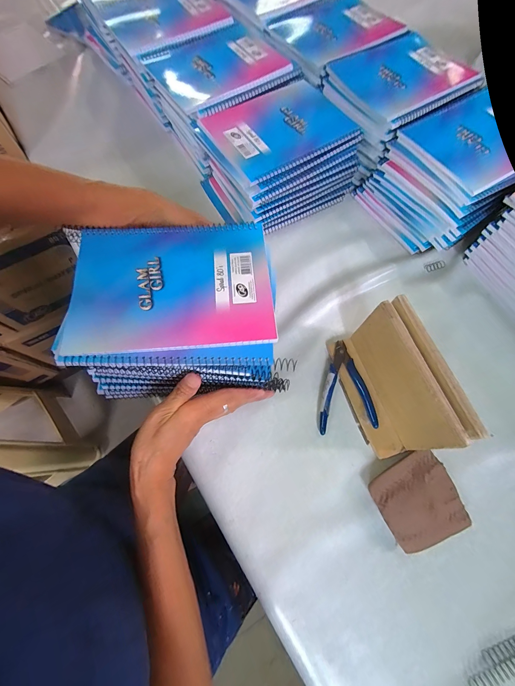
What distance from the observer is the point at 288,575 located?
303mm

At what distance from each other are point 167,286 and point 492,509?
455mm

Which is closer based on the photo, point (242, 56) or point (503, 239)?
point (503, 239)

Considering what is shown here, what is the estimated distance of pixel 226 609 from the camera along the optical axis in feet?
1.324

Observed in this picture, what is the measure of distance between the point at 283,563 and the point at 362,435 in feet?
0.560

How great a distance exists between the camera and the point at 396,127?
1.347ft

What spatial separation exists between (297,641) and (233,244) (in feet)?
1.378

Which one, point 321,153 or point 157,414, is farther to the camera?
point 321,153

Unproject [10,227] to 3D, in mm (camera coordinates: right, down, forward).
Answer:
(-521, -244, 586)

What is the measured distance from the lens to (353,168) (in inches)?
17.90

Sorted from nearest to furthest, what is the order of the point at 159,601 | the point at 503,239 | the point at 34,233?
the point at 159,601 < the point at 503,239 < the point at 34,233

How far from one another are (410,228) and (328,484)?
1.346 ft

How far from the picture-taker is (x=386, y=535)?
0.318m

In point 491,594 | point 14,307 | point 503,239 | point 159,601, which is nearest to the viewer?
point 159,601

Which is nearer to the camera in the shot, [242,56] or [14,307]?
[242,56]

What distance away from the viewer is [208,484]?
13.24 inches

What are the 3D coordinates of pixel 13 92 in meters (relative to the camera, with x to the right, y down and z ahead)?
(-0.509, -0.523, 0.579)

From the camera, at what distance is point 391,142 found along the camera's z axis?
420mm

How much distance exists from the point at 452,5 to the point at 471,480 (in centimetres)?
118.9

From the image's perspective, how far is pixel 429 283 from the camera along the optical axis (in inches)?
17.24

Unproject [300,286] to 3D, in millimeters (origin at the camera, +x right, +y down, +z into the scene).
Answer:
(67, -88, 429)

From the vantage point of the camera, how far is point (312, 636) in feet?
0.938

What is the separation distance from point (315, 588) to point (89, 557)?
23.1 centimetres
